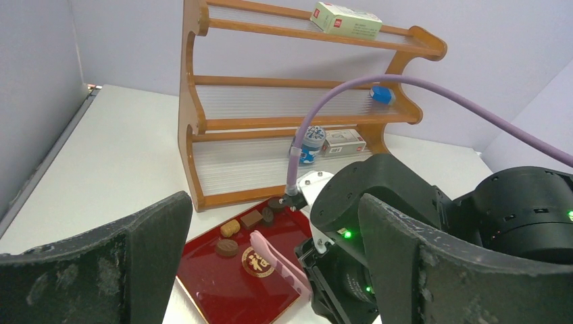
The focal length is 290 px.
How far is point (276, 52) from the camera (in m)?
0.668
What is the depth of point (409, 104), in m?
0.657
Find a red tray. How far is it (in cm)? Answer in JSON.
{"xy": [241, 293], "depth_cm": 42.3}
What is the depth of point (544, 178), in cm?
17.4
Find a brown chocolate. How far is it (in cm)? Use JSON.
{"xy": [228, 246], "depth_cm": 45.7}
